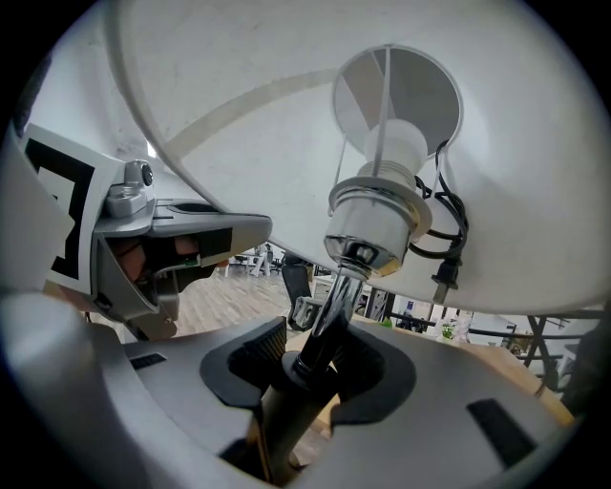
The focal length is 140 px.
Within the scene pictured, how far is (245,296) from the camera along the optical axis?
2.953 metres

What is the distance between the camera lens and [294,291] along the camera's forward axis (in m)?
1.507

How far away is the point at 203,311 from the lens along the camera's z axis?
72.41 inches

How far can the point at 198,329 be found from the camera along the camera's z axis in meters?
1.390

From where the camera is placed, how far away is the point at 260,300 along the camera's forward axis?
2.920 meters

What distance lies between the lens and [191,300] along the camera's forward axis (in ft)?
6.725

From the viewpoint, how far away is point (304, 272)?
182.2cm

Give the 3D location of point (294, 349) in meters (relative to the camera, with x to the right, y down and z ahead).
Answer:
(-0.056, 0.416, 0.510)

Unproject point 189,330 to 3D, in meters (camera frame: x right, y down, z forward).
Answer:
(-1.440, 1.030, 1.305)

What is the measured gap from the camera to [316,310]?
1.248 metres

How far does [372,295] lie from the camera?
44.56 inches

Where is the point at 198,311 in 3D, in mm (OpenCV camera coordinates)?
(-1689, 1009, 1785)
